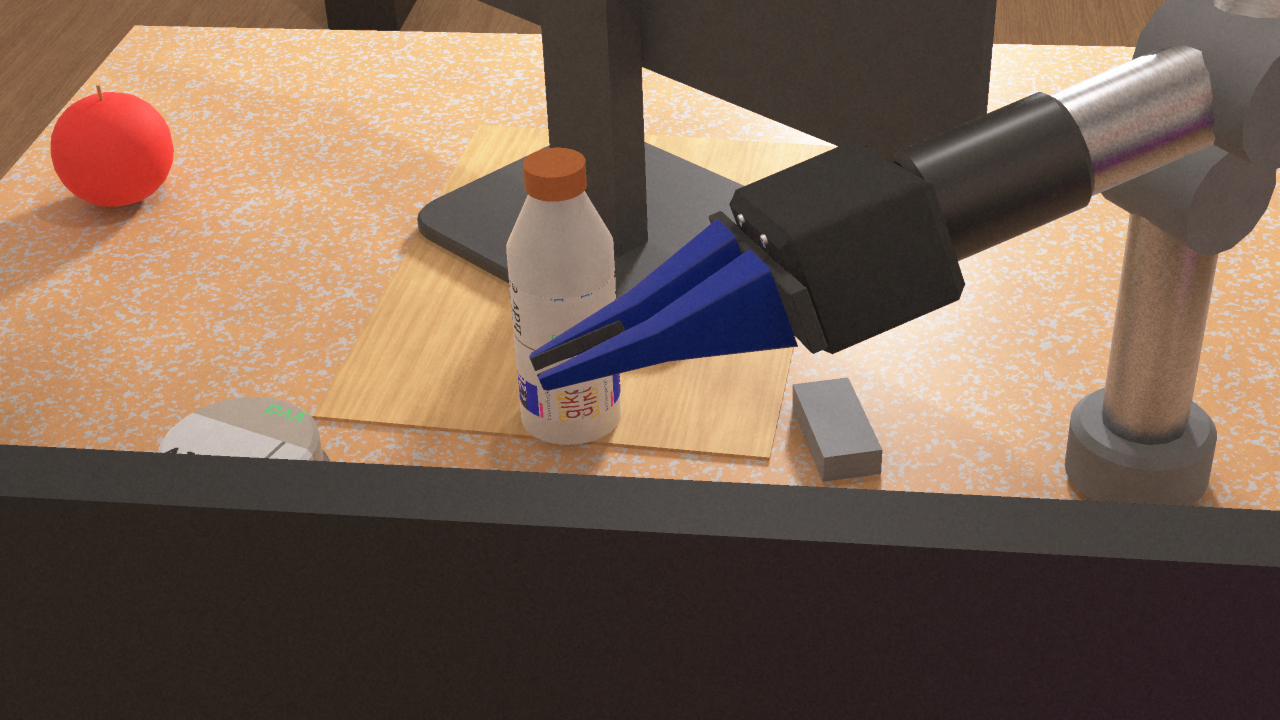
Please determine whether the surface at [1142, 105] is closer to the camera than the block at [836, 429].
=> yep
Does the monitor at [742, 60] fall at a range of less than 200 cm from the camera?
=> yep
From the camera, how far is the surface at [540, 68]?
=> 128.3 cm
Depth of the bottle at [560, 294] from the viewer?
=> 85.5 cm
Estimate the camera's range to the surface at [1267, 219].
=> 107.3 cm
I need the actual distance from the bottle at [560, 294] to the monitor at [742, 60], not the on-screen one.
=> 17.3 cm
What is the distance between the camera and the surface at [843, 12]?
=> 86.3 cm
